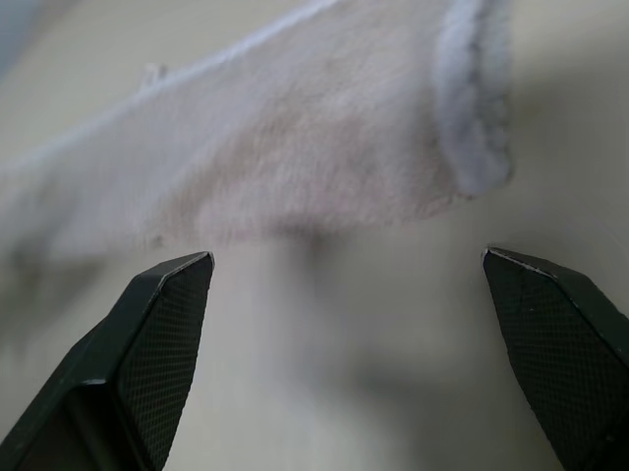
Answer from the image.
Which is closer to where the photo was taken from, the spot at pixel (162, 455) or the spot at pixel (445, 273)? The spot at pixel (162, 455)
The spot at pixel (275, 283) is how far from the camera (millimeters)? 131 mm
From the camera's point of view, is the spot at pixel (508, 181) or the spot at pixel (313, 184) farther away? The spot at pixel (313, 184)
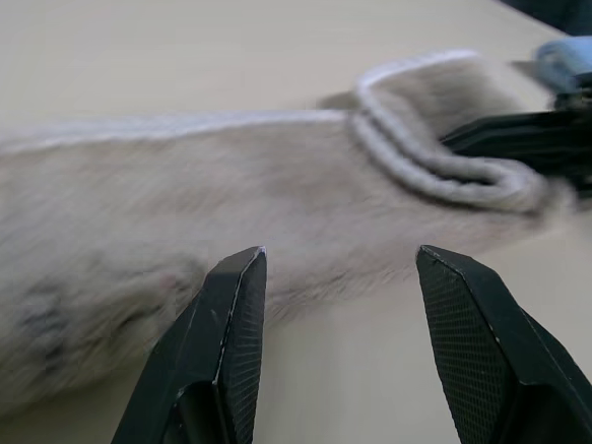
Which is closer to where the photo was taken from, the spot at pixel (582, 159) or the spot at pixel (329, 414)? The spot at pixel (329, 414)
The spot at pixel (345, 194) is how far from the camera (millimeters)? 183 mm
From the camera's point of view, is the spot at pixel (501, 443) or the spot at pixel (277, 325) farther away? The spot at pixel (277, 325)
